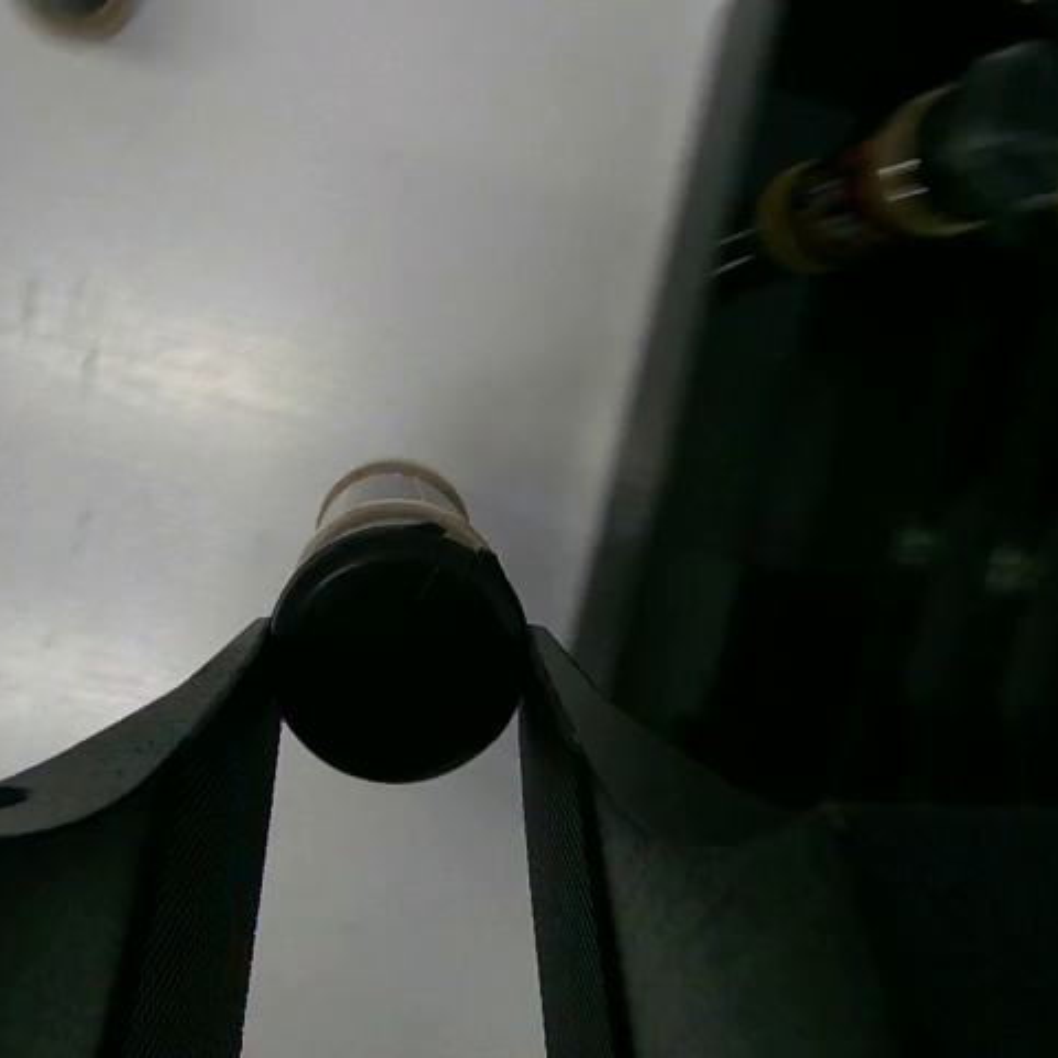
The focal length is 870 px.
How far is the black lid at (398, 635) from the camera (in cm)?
13.3
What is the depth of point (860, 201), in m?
0.25
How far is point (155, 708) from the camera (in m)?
0.10
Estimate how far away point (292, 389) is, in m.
0.31
